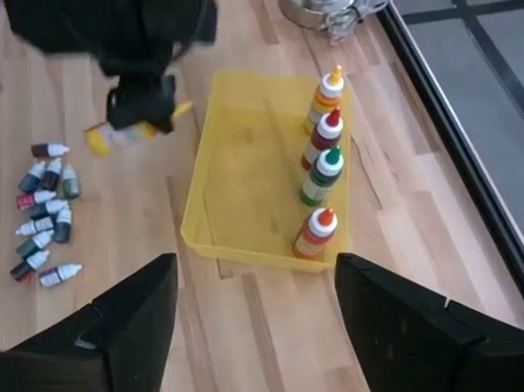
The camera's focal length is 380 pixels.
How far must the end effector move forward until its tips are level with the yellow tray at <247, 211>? 14.8 inches
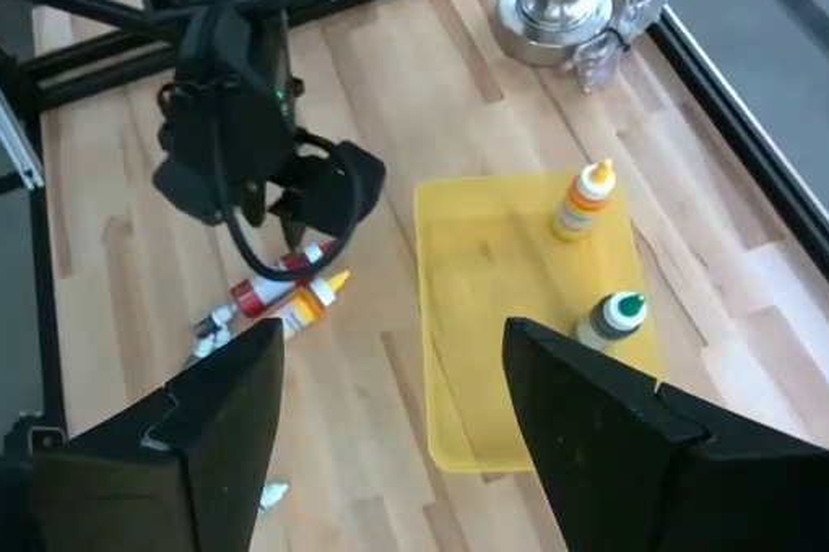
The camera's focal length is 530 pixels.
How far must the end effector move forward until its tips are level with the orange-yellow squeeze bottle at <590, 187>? 13.2 inches
